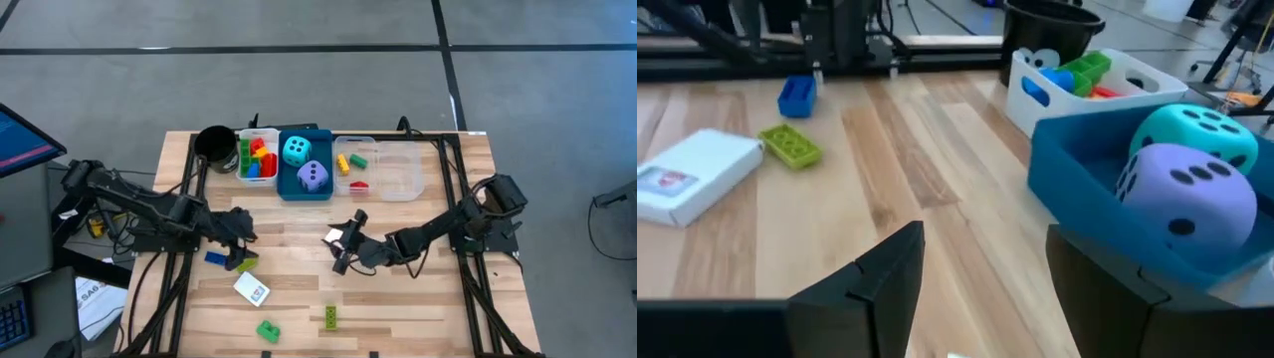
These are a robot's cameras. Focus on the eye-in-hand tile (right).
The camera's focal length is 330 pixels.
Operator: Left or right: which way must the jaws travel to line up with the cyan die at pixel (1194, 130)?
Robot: Going by the photo, right.
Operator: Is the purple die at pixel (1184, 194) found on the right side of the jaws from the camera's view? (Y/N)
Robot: Y
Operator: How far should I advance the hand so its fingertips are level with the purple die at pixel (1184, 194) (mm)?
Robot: Around 114 mm forward.
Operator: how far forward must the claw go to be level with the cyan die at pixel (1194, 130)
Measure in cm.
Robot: 20.8 cm along the approach axis.
